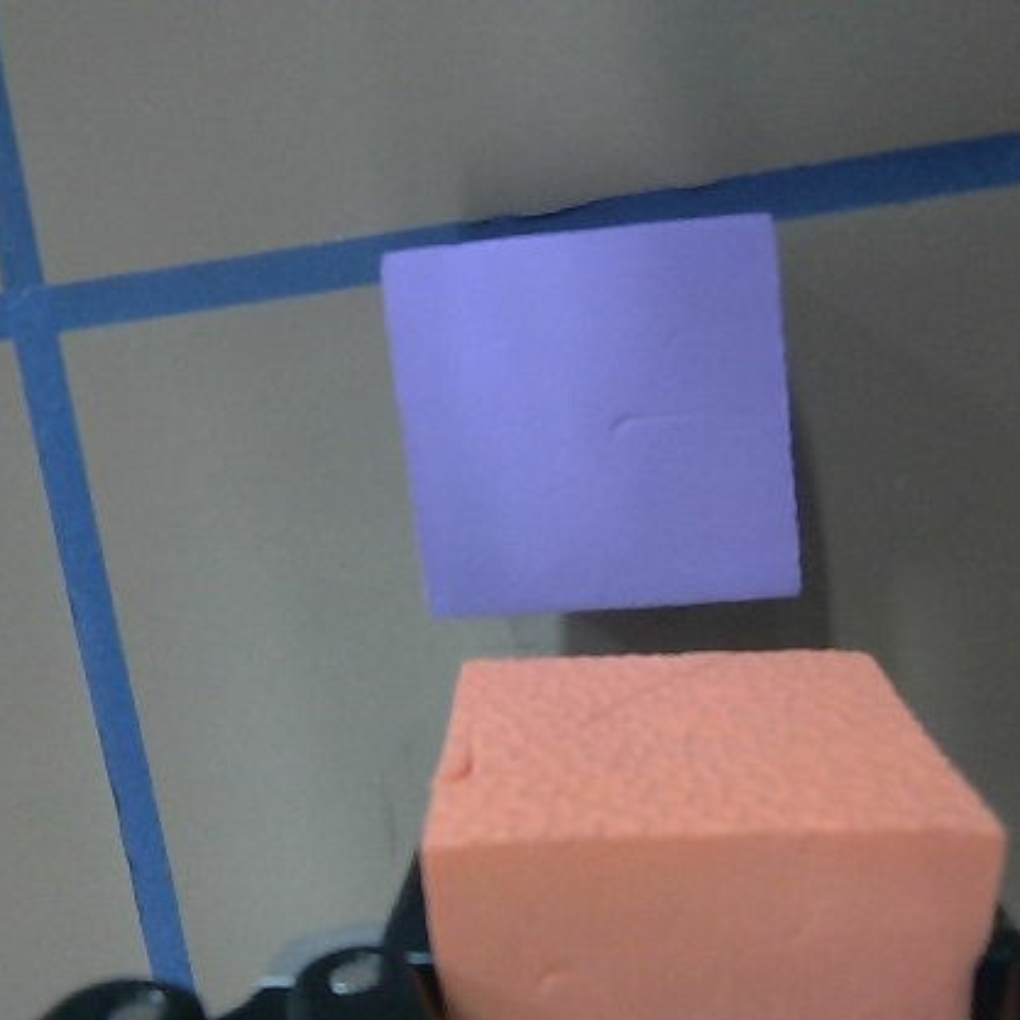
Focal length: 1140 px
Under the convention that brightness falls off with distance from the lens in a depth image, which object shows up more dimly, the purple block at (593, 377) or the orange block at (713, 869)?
the purple block
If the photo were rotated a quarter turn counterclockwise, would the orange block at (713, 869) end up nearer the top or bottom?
top
